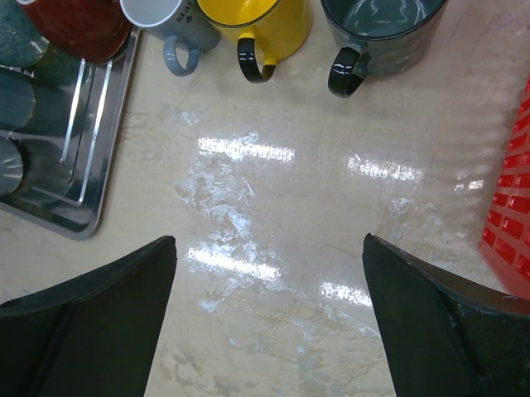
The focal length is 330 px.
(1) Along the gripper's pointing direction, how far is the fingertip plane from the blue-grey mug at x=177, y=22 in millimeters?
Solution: 218 mm
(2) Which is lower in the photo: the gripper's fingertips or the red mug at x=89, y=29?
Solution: The gripper's fingertips
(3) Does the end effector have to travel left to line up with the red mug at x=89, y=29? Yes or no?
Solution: Yes
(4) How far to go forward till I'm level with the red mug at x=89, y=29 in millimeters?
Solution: 295 mm
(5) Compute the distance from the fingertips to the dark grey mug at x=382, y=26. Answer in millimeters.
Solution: 255 mm
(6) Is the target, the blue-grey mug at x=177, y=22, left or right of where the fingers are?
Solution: Left
